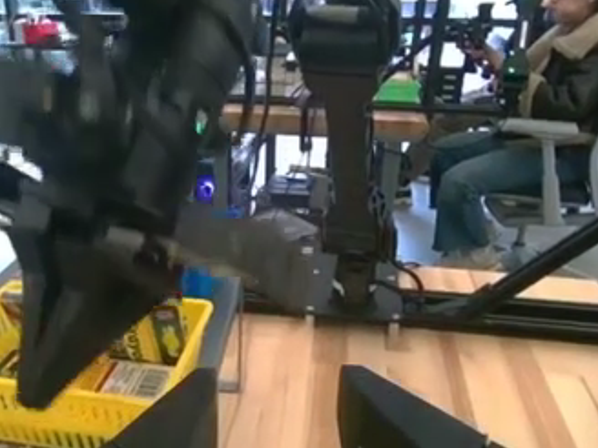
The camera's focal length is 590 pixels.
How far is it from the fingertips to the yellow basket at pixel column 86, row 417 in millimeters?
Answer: 259 millimeters
